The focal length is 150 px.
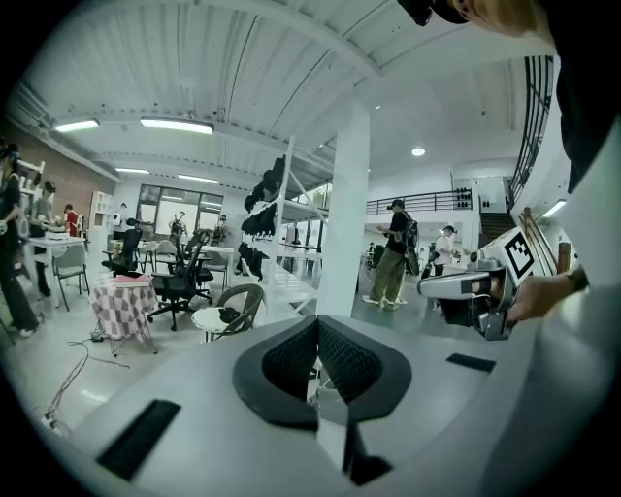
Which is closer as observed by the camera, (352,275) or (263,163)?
(352,275)

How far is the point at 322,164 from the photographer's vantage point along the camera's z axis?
1337 millimetres

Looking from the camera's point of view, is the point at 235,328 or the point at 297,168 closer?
the point at 235,328

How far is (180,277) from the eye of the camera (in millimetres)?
1385

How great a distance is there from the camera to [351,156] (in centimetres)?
118.9

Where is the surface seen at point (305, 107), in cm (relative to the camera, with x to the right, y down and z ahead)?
(-12.0, -183.0, 154.4)

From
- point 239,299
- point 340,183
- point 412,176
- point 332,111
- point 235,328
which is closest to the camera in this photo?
point 235,328

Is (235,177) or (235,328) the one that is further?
(235,177)

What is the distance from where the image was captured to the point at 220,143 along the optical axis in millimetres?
2288

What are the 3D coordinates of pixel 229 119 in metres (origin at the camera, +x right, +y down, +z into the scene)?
(-1.335, -1.962, 1.716)

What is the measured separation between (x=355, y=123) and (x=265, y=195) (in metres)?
1.245

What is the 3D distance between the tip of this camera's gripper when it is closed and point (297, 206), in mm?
1173

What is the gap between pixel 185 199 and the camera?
3.764 meters

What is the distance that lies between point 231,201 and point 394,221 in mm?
4650

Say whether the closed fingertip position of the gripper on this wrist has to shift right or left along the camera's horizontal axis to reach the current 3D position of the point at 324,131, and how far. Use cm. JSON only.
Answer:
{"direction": "right", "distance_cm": 14.0}

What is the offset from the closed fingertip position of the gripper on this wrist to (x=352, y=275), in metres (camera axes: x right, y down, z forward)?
(0.331, 0.221, 1.146)

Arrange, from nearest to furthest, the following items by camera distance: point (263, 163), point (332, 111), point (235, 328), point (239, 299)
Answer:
point (235, 328) < point (332, 111) < point (239, 299) < point (263, 163)

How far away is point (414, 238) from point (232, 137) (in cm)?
337.7

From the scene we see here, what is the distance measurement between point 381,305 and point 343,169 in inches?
80.86

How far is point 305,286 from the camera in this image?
1.636 metres

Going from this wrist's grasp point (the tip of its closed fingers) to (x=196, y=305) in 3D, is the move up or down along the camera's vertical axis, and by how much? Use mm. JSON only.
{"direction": "down", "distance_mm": 863}

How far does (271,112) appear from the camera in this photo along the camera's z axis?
1.639m

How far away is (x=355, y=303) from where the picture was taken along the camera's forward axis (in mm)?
2177

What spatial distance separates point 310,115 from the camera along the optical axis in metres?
1.685

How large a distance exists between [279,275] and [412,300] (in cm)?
251.8

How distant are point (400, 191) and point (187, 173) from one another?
8.064 m

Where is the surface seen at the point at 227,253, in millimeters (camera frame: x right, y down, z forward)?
(-1620, 184, 2521)
